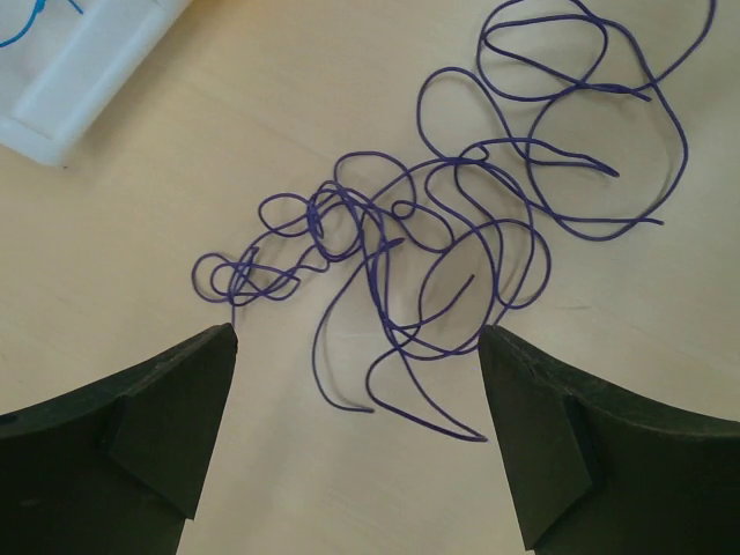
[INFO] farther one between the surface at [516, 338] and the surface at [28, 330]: the surface at [28, 330]
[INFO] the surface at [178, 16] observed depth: 22 centimetres
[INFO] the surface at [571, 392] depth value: 9 centimetres
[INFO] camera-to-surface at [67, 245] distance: 28 centimetres
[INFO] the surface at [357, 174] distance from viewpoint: 24 centimetres
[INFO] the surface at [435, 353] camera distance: 25 centimetres
